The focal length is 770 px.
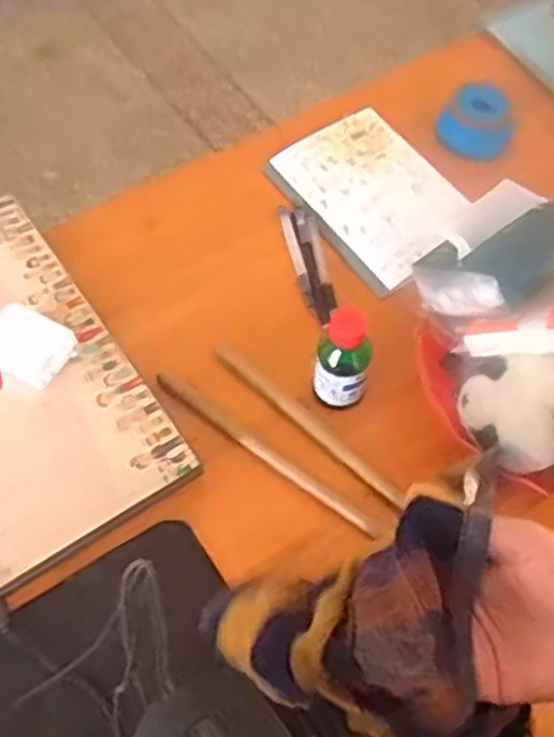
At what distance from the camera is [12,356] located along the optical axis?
626 millimetres

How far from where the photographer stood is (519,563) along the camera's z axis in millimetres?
372

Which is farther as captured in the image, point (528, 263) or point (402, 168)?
point (402, 168)

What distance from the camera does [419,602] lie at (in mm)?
350

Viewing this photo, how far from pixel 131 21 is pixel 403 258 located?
1.469 metres

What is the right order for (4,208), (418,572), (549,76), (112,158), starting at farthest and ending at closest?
(112,158)
(549,76)
(4,208)
(418,572)

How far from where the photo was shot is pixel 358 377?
62.1cm

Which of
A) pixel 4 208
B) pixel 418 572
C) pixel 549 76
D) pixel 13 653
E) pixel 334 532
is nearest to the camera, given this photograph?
pixel 418 572

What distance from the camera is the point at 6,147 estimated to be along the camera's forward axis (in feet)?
5.709

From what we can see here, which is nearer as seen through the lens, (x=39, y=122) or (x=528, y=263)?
(x=528, y=263)

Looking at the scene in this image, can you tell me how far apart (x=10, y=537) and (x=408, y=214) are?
46.5 centimetres

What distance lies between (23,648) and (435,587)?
0.318 metres

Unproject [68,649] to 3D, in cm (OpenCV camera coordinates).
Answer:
(-14.6, 19.7, 54.0)

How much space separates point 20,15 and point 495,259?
1.836 meters

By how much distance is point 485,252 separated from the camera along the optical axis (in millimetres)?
558

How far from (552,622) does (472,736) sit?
179 millimetres

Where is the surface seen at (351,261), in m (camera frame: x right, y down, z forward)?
(0.071, -0.100, 0.728)

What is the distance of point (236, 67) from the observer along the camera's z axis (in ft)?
6.283

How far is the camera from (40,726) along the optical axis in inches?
20.30

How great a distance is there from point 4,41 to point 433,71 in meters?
1.498

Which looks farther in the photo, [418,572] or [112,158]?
[112,158]

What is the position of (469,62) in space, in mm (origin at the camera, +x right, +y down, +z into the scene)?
(217, -343, 872)

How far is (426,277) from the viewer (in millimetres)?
590
